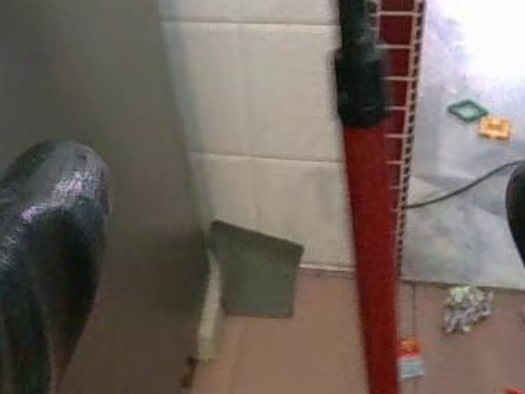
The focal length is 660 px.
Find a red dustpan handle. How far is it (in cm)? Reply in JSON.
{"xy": [359, 60], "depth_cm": 25.2}
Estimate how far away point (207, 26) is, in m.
0.942
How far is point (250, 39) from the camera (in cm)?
94.2
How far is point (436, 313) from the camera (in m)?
1.115
